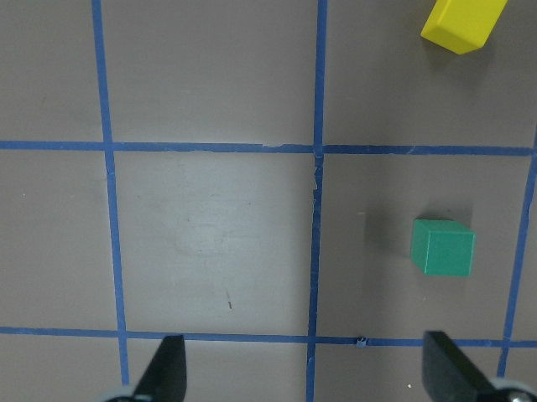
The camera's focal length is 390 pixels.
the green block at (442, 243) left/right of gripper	Right.
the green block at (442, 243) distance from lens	40.5 cm.
